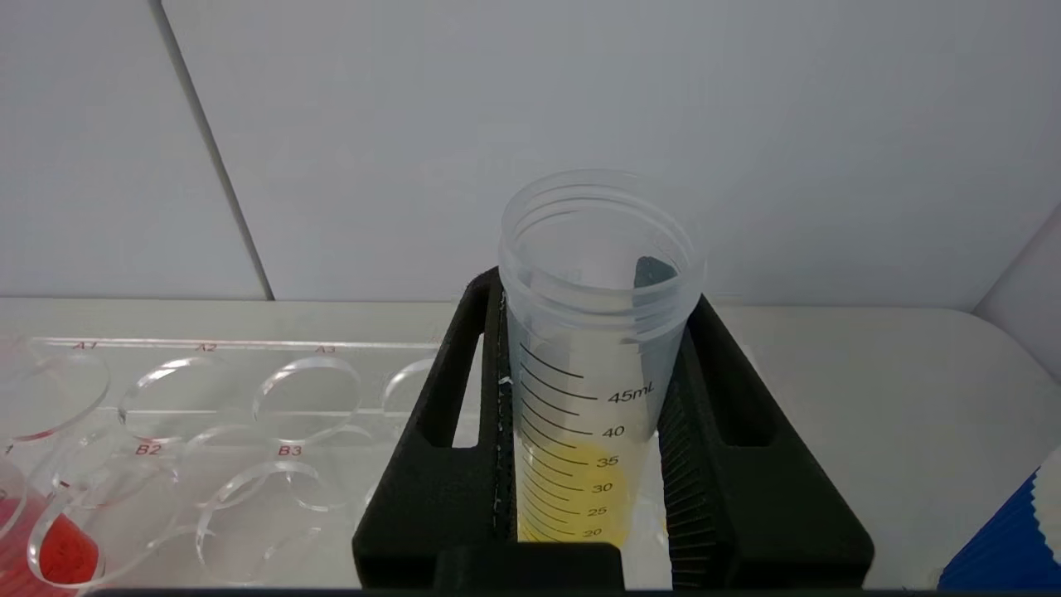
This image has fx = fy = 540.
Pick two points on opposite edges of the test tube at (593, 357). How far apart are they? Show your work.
Physical size: about 3.5 cm
Endpoints: (510, 357), (675, 357)
Size in the image = 675 - 510 = 165 px
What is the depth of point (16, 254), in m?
0.266
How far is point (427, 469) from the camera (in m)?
0.085
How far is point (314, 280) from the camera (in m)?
0.284
